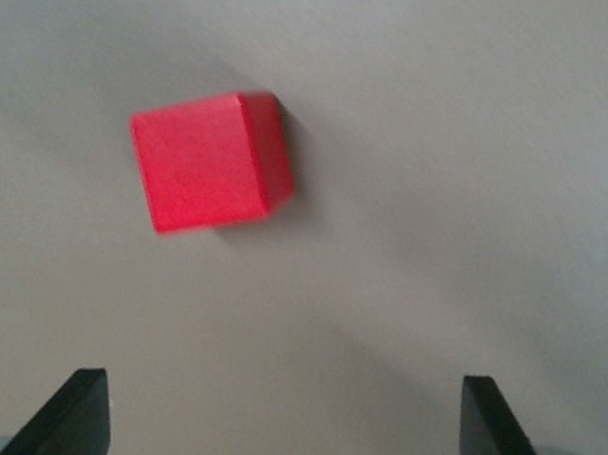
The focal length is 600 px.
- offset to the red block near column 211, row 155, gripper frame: left 1.3 inches / up 2.6 inches / forward 3.1 inches
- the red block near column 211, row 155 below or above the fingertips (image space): above
